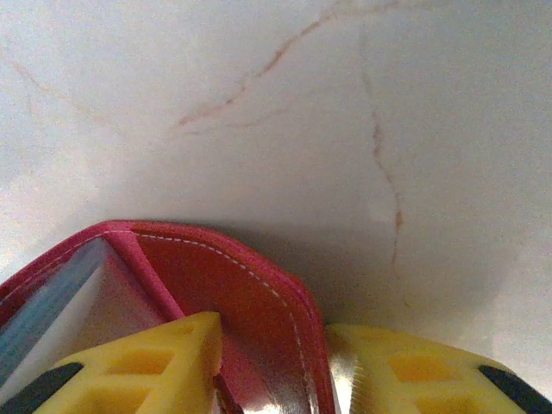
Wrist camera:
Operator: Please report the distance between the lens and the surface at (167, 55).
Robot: About 0.057 meters
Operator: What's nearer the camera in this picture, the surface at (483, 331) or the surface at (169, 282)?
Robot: The surface at (483, 331)
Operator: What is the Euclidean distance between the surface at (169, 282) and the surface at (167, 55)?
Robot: About 0.057 meters
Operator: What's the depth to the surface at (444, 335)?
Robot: About 0.074 meters
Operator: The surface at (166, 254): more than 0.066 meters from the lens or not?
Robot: Yep
